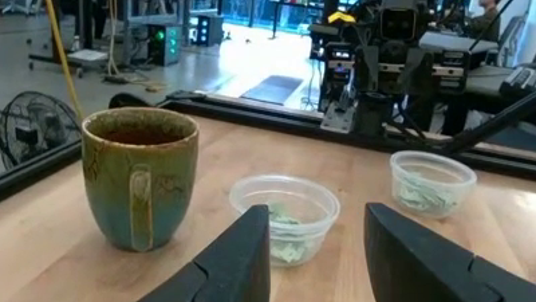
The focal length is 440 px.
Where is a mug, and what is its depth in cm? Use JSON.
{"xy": [123, 175], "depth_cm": 34.4}
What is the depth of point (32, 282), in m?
0.34
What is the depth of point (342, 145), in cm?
74.7
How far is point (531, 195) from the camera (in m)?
0.65
